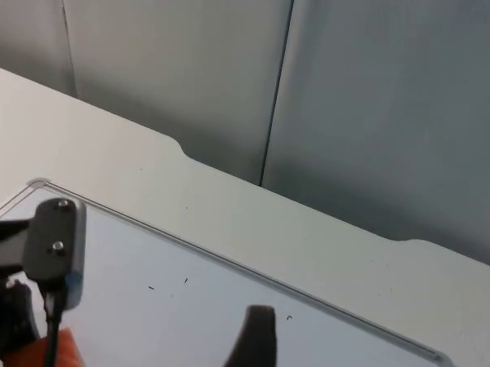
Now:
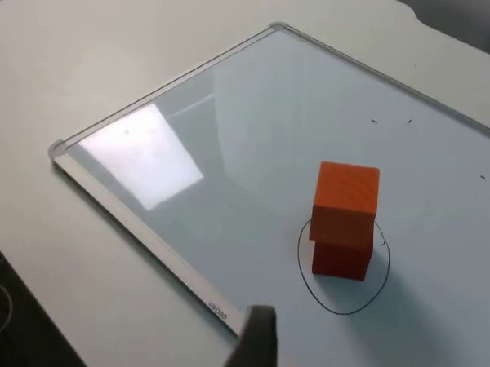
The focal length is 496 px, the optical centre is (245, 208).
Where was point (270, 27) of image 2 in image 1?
[29, 186]
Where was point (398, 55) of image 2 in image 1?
[170, 201]
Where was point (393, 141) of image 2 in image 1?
[176, 311]
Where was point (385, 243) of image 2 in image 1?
out of view
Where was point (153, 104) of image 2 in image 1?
out of view
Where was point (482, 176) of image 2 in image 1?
hidden
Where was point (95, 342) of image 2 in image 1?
out of view
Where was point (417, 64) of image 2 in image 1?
[190, 210]
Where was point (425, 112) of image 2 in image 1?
[202, 267]
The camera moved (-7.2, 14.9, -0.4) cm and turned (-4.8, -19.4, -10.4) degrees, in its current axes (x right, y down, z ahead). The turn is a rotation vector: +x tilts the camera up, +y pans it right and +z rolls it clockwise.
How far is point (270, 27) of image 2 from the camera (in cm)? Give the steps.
Same point in image 1: (29, 186)
Lens distortion: small
With the camera's turn undone = (29, 186) rotated by (4.8, 19.4, 10.4) degrees = (218, 126)
Shift in y = 126 - 27 = 99 px
Pixels from centre = 126 - 208 = -82 px
Depth = (focal length · move down - pixels from centre · move ahead) / shift = (496 · 14.9 - (-82) · (-0.4)) / 99 = (7390.4 - 32.8) / 99 = 7357.6 / 99 = 74.3 cm
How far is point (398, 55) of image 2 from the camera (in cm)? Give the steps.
Same point in image 1: (170, 201)
Lens distortion: small
With the camera's turn undone = (170, 201) rotated by (4.8, 19.4, 10.4) degrees = (345, 161)
Shift in y = 161 - 55 = 106 px
Pixels from centre = 161 - 208 = -47 px
Depth = (focal length · move down - pixels from centre · move ahead) / shift = (496 · 14.9 - (-47) · (-0.4)) / 106 = (7390.4 - 18.8) / 106 = 7371.6 / 106 = 69.5 cm
